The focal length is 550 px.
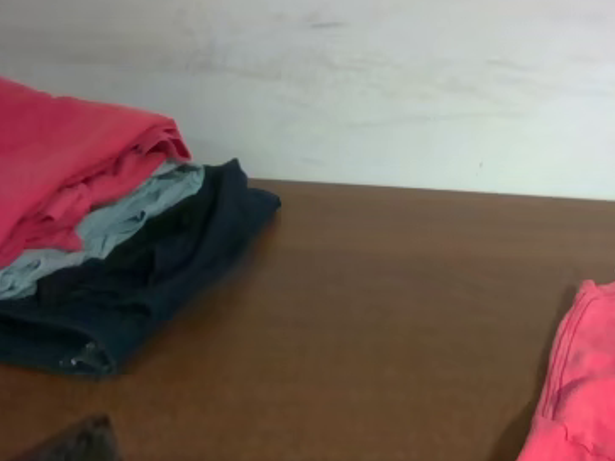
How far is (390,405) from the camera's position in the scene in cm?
33.1

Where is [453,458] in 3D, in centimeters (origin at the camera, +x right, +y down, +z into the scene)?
(8.1, 12.7, 29.4)

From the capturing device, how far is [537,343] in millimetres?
380

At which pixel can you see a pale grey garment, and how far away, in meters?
[102, 233], 0.421 meters

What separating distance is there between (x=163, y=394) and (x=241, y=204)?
7.74 inches

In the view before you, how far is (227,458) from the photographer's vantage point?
0.301 metres

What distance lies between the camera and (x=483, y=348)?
0.376 meters

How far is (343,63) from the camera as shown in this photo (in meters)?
0.573

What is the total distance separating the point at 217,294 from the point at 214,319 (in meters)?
0.032

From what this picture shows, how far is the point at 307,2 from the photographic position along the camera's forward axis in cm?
55.1

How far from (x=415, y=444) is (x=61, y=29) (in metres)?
0.529

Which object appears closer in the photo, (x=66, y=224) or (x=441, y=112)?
(x=66, y=224)

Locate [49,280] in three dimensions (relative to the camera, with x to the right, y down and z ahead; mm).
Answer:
(-163, 33, 381)

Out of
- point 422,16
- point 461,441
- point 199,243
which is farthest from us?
point 422,16

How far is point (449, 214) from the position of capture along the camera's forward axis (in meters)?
0.564

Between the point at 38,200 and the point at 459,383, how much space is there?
0.291m

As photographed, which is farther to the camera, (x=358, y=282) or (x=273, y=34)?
(x=273, y=34)

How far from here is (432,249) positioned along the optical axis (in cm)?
49.9
